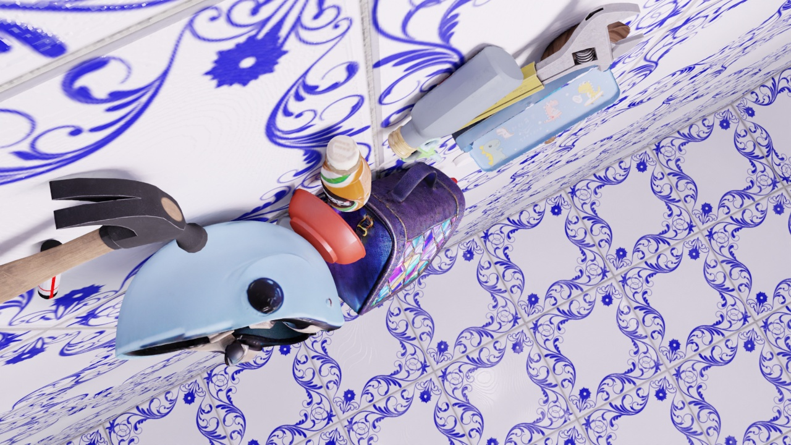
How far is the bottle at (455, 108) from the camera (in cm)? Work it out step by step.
Edge pixels: (393, 151), (512, 56)
Physical span ~ 16.9 cm
Span in pixels = sqrt((512 - 393)**2 + (151 - 56)**2) = 152 px
Focal length ~ 570 px
Depth = focal length * physical span / span in pixels = 570 * 16.9 / 152 = 63.4 cm
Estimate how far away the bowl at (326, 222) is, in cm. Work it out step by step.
Edge pixels: (294, 191), (364, 257)
Physical span ~ 12.1 cm
Span in pixels = sqrt((364 - 294)**2 + (257 - 191)**2) = 96 px
Depth = focal length * physical span / span in pixels = 570 * 12.1 / 96 = 71.8 cm
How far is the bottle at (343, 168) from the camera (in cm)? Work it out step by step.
Edge pixels: (333, 137), (357, 210)
Physical span ~ 8.7 cm
Span in pixels = sqrt((357 - 333)**2 + (210 - 137)**2) = 77 px
Depth = focal length * physical span / span in pixels = 570 * 8.7 / 77 = 64.4 cm
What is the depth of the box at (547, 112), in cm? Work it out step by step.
Edge pixels: (469, 155), (613, 74)
Physical span ~ 21.2 cm
Span in pixels = sqrt((613 - 469)**2 + (155 - 74)**2) = 165 px
Depth = focal length * physical span / span in pixels = 570 * 21.2 / 165 = 73.2 cm
